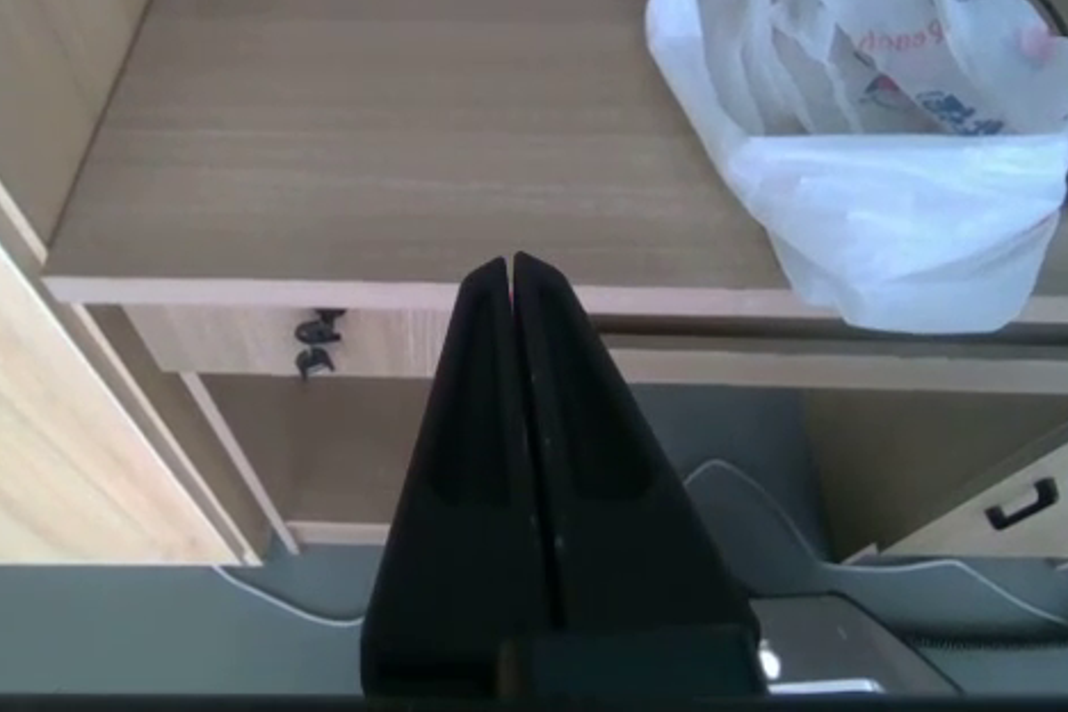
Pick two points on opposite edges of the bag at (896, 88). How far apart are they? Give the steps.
Real size ≈ 23.0 cm
Endpoints: (733, 192), (1035, 0)
Size in pixels = √((1035 − 733)² + (192 − 0)²) = 358 px
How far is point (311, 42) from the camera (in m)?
0.597
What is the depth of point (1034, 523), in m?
0.857
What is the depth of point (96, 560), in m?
0.966
